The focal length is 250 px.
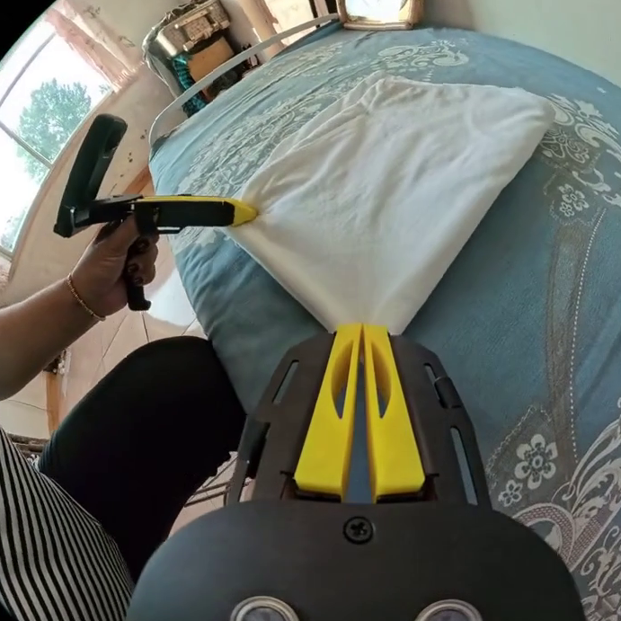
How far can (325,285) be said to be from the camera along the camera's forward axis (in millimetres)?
245

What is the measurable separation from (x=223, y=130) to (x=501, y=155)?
0.66 m

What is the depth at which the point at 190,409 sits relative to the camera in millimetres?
251

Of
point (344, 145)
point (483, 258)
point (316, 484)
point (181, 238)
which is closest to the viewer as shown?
point (316, 484)

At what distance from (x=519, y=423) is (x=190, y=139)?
3.223 feet

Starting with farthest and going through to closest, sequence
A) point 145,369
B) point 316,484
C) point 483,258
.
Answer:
point 145,369, point 483,258, point 316,484

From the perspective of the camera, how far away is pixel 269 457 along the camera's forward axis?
2.49 inches

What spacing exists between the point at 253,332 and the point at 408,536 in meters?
0.25

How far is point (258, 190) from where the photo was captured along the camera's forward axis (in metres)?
0.33

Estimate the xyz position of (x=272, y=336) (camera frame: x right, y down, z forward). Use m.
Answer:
(-0.039, 0.026, 0.261)

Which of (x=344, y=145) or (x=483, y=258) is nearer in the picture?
(x=483, y=258)

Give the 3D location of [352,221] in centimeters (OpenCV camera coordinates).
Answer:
(4.2, -9.4, 25.8)

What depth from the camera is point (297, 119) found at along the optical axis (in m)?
0.45

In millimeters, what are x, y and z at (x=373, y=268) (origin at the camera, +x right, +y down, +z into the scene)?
(58, -40, 230)

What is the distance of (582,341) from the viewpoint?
133 millimetres

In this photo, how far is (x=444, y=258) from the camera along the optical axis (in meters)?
0.20

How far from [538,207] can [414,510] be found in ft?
1.03

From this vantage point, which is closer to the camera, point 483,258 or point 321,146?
point 483,258

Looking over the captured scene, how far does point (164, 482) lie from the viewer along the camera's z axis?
219mm

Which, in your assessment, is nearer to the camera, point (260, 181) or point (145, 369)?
point (145, 369)

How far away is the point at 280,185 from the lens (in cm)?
31.6

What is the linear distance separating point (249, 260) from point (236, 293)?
46mm

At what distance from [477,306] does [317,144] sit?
0.30 metres
